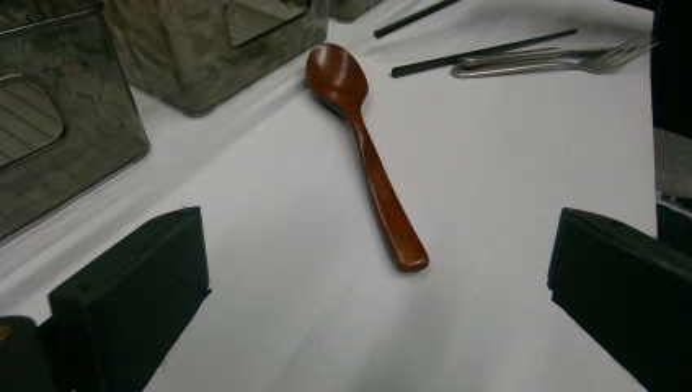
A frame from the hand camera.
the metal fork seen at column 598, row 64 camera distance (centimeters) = 31.7
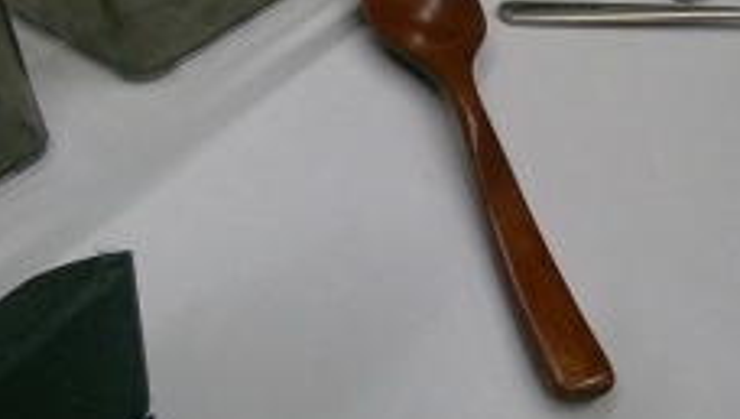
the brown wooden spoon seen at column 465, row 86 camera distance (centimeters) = 21.6
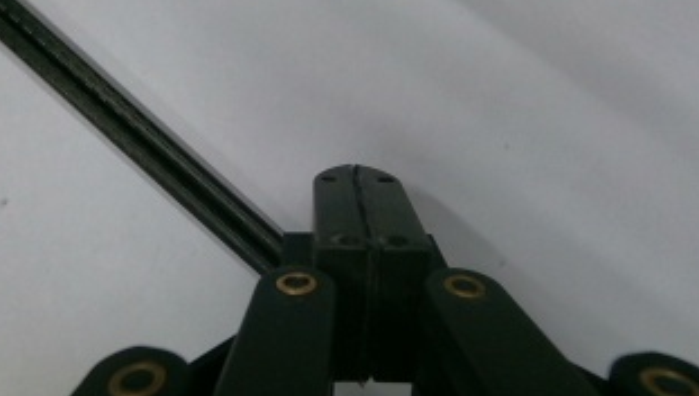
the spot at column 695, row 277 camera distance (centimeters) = 11.4
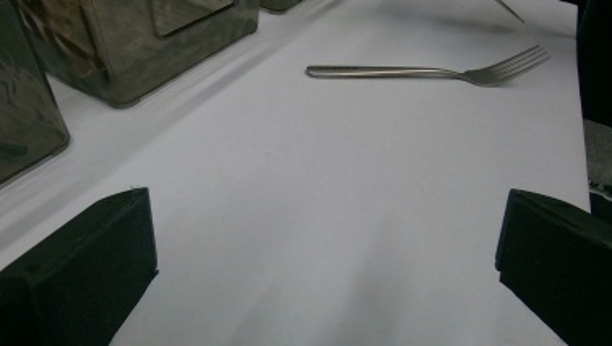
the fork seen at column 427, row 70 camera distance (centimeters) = 28.3
